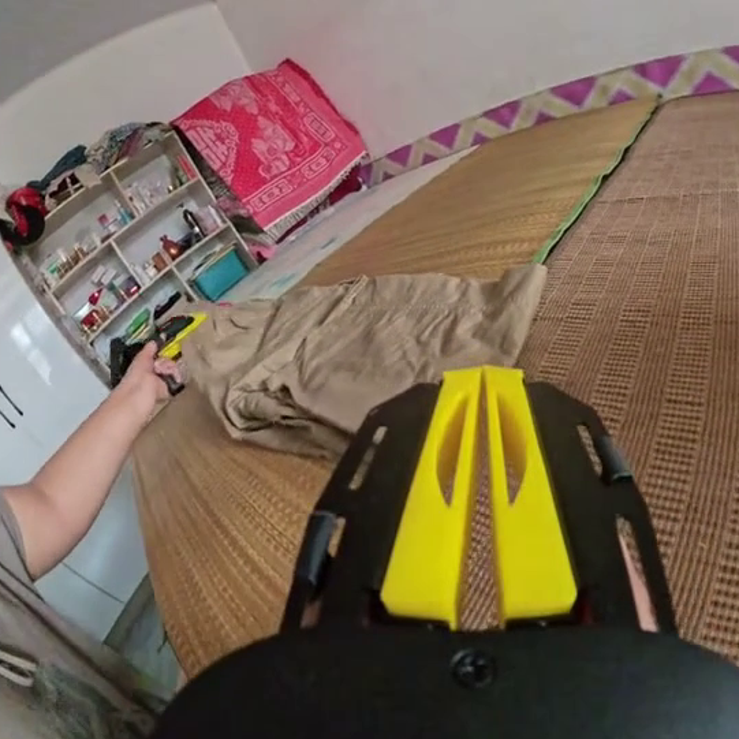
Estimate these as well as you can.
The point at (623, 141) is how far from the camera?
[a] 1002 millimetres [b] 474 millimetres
[a] 1002 millimetres
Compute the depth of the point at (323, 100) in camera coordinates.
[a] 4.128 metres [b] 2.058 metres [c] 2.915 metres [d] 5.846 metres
[c] 2.915 metres
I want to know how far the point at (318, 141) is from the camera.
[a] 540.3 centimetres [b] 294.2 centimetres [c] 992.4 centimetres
[b] 294.2 centimetres
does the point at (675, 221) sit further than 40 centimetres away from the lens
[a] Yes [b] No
[a] Yes
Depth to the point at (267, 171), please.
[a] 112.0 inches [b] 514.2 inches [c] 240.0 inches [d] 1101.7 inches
[a] 112.0 inches
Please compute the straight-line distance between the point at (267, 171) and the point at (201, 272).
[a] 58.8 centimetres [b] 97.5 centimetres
[b] 97.5 centimetres
